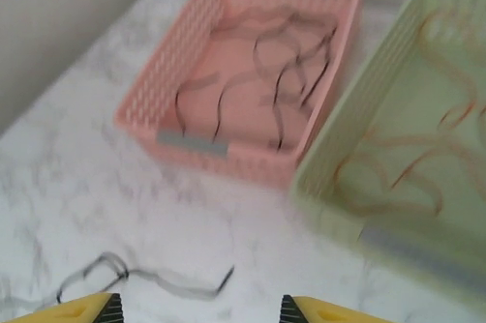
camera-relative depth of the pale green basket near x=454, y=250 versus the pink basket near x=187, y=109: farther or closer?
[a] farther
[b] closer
[b] closer
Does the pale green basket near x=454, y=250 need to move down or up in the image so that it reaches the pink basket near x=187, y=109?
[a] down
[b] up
[b] up
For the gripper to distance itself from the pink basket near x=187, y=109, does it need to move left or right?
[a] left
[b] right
[b] right
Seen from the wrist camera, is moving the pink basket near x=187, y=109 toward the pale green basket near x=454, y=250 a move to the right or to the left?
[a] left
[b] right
[b] right
